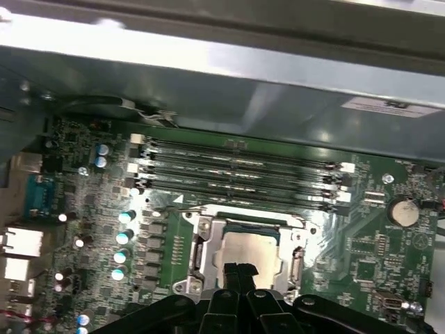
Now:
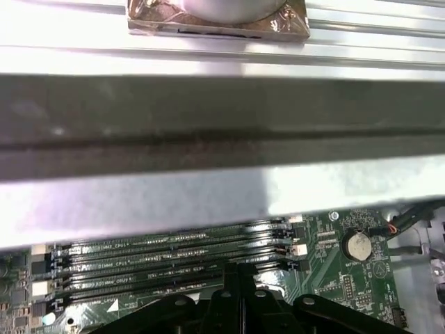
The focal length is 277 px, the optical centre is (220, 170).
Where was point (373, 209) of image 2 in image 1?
[433, 184]
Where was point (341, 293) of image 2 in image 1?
[372, 248]
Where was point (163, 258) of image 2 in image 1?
[224, 173]
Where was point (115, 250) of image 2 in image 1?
[188, 157]
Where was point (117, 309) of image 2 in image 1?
[181, 202]
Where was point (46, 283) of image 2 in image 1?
[136, 165]
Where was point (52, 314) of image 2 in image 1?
[137, 189]
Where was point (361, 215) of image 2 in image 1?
[418, 186]
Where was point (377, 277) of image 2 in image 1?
[415, 247]
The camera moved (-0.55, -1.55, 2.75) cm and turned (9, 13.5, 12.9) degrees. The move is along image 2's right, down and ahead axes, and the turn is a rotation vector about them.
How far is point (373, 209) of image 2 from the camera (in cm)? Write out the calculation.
Same point in image 1: (433, 184)
Lens distortion: small
Without the rotation = (433, 184) rotated by (-9, -13.5, -12.9) degrees = (348, 188)
Shift in x = 348 - 373 = -25 px
Pixels from centre = 348 - 220 = 128 px
Depth = (focal length * move right - pixels from centre * move ahead) / shift = (277 * (-0.55) - 128 * 2.75) / (-25) = (-152.35 - 352) / (-25) = -504.35 / (-25) = 20.2 cm
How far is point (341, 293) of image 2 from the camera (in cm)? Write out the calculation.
Same point in image 1: (372, 248)
Lens distortion: small
Without the rotation = (372, 248) rotated by (-9, -13.5, -12.9) degrees = (318, 259)
Shift in y = 259 - 293 = -34 px
Pixels from centre = 259 - 170 = 89 px
Depth = (focal length * move down - pixels from centre * move ahead) / shift = (277 * (-1.55) - 89 * 2.75) / (-34) = (-429.35 - 244.75) / (-34) = -674.1 / (-34) = 19.8 cm
